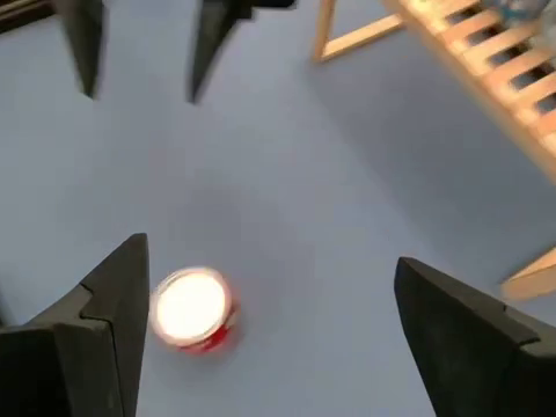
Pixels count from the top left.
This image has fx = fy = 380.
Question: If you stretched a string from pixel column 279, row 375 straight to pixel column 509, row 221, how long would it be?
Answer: 32.0 cm

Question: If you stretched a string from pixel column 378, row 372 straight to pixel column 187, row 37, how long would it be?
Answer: 50.3 cm

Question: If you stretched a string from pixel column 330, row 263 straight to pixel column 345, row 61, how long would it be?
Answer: 29.9 cm

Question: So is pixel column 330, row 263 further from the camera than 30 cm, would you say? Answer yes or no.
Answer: yes

